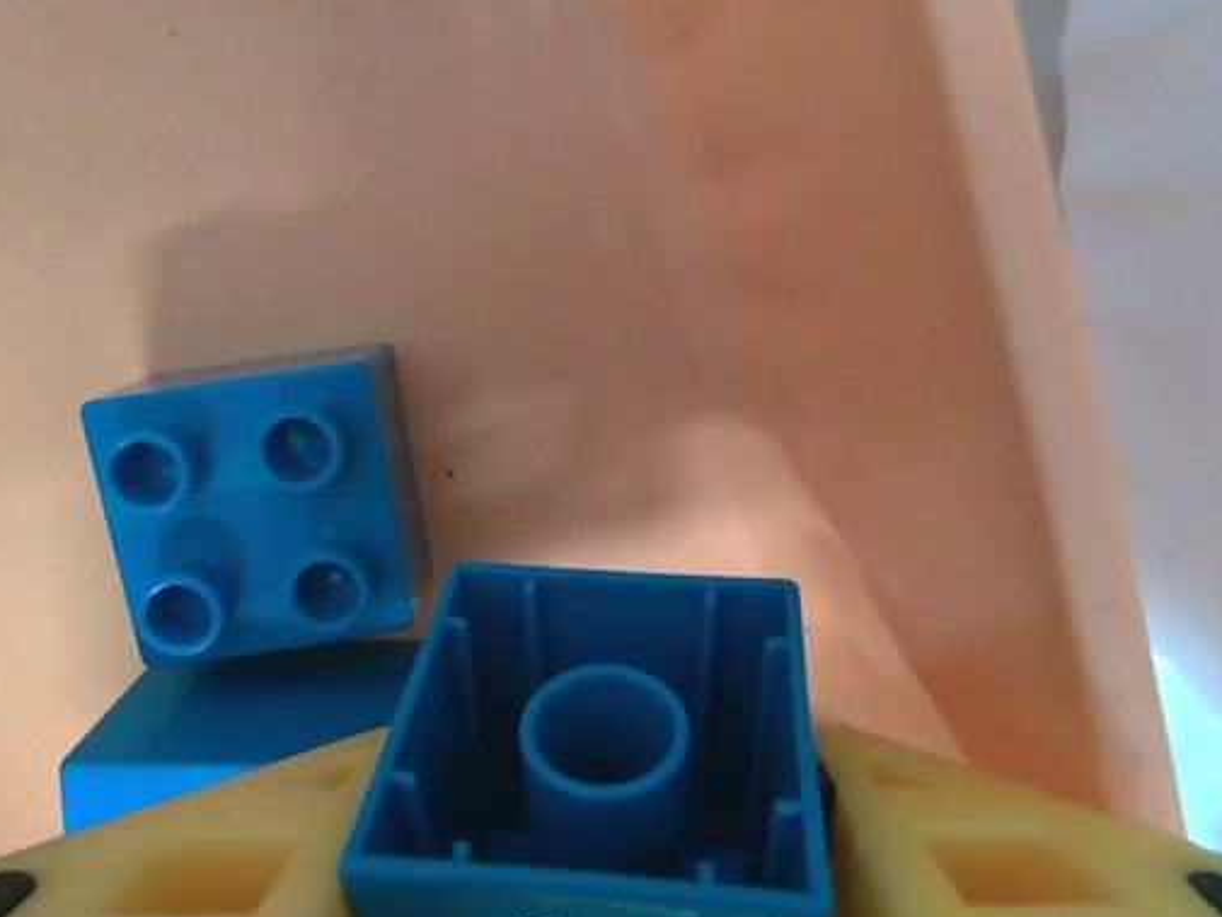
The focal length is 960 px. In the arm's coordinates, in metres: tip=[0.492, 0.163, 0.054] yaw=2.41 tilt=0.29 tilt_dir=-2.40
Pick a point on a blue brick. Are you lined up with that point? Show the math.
Blue brick: at (586, 756)
Where the gripper would land: (614, 773)
Error right in the picture ≈ -0.003 m
Error up in the picture ≈ 0.004 m
Picture right, in the arm's axes = (cos(yaw), sin(yaw)) = (cos(2.41), sin(2.41)) = (-0.744, 0.668)
Picture up, in the arm's axes = (-sin(yaw), cos(yaw)) = (-0.668, -0.744)
Move = error right × picture right + error up × picture up = -0.003 × (-0.744, 0.668) + 0.004 × (-0.668, -0.744) = (0.000, -0.005) m
New position = tip + move = (0.492, 0.163) + (0.000, -0.005) = (0.492, 0.158) m
Distance to move = √(0.000² + (-0.005)²) = 0.005 m
Lined up (within 0.02 m)? 0.005 < 0.02, so yes
